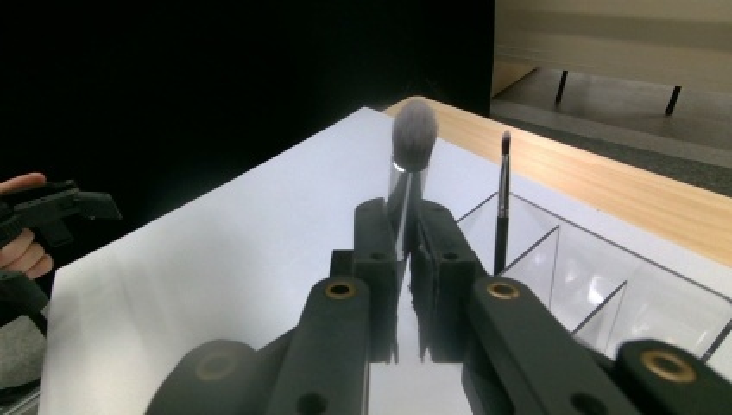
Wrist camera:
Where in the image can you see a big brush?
(x=413, y=137)
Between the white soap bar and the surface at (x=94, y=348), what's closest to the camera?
Not in view.
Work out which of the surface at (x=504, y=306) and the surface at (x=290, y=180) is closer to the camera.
surface at (x=504, y=306)
